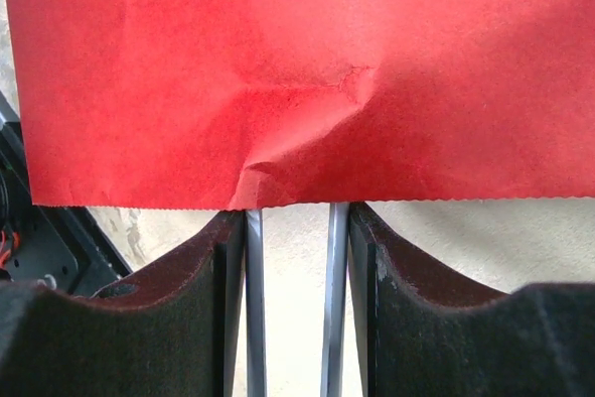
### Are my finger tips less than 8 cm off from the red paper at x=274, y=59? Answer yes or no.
yes

